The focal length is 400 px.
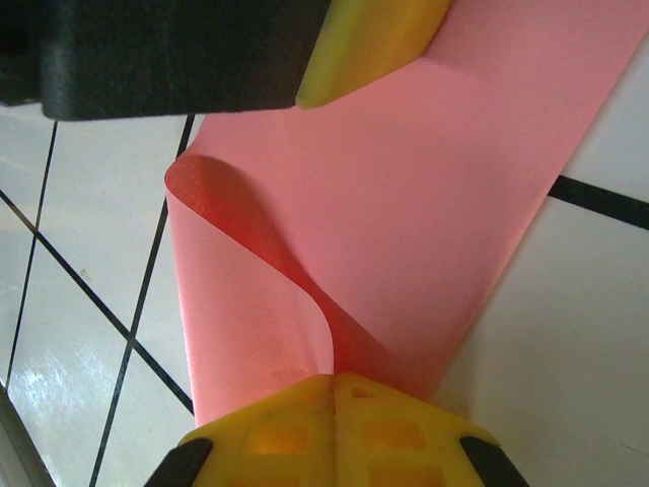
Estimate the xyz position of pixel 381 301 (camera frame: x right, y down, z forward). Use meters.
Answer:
(0.013, 0.012, 0.089)

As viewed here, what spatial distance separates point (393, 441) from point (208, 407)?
0.240 ft

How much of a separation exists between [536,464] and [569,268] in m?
0.04

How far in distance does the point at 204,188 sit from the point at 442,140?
0.07 metres

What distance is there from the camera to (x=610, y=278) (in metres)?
0.07

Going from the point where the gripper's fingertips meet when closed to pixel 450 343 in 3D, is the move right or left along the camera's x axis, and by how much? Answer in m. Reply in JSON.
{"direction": "right", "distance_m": 0.024}

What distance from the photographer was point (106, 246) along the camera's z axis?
161 millimetres

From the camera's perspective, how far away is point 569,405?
69 millimetres

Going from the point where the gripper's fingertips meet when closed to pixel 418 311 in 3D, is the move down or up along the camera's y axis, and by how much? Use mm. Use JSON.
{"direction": "up", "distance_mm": 21}

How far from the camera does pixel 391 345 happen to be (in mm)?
88

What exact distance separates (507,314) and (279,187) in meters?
0.06

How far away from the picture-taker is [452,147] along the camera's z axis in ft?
0.27

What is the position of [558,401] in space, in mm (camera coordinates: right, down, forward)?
(41, 27, 70)

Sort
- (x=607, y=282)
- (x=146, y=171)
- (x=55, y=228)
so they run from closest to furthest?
(x=607, y=282) < (x=146, y=171) < (x=55, y=228)

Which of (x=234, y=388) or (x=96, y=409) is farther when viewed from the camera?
(x=96, y=409)

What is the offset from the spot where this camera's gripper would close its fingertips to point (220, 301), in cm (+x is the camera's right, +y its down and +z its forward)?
(-3.3, -1.8, 2.5)

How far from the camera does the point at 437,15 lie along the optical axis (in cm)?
7.6

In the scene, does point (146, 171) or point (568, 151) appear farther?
point (146, 171)

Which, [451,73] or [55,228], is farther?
[55,228]

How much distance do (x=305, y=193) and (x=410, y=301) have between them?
0.123 ft

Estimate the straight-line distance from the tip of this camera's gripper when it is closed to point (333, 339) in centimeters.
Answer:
1.3

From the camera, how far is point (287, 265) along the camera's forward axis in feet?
0.34

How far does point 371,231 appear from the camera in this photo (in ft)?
0.30

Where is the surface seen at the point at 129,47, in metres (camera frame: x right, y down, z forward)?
(-0.023, -0.023, 0.046)

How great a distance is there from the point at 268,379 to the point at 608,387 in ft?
0.25

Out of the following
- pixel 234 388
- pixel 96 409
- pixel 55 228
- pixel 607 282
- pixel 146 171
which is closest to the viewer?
pixel 607 282

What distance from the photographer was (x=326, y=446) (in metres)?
0.06
